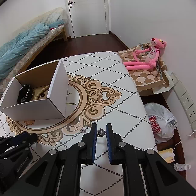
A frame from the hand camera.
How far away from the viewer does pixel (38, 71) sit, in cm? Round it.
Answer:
21 cm
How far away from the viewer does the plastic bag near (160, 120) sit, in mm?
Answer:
414 mm
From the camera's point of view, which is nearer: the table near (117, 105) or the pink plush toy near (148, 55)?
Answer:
The table
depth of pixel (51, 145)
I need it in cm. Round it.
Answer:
15 cm
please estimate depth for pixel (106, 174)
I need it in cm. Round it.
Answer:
12 cm
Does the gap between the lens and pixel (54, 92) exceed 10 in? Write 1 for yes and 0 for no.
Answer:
0
